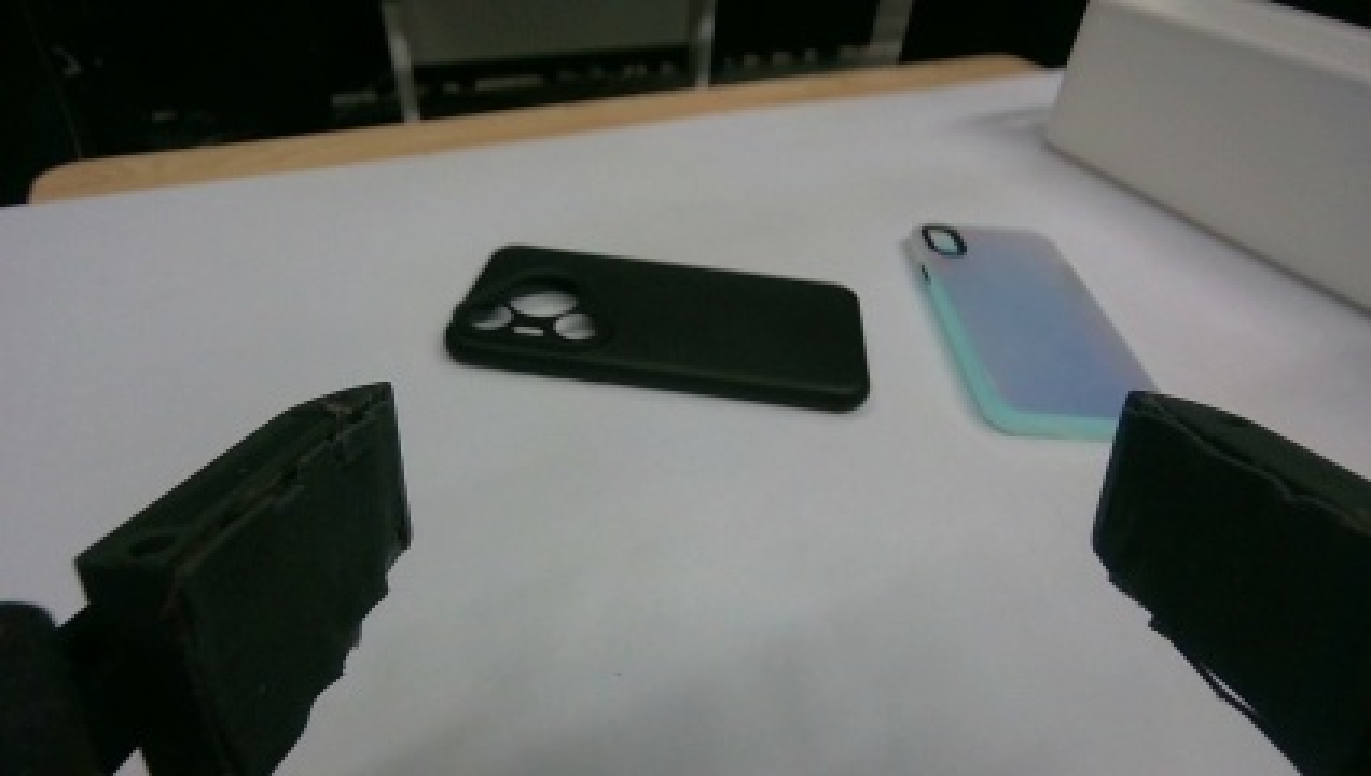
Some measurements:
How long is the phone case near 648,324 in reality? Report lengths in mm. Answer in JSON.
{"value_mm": 160}
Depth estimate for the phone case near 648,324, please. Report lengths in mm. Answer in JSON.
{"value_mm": 281}
